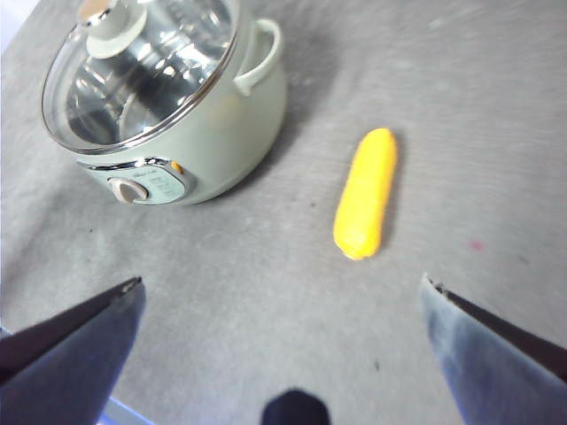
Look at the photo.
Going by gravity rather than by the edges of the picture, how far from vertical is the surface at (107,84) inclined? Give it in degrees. Around 23°
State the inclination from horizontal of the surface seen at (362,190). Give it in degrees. Around 4°
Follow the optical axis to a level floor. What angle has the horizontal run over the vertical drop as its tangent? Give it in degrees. Around 32°
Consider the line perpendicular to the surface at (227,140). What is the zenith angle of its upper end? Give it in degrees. Around 88°
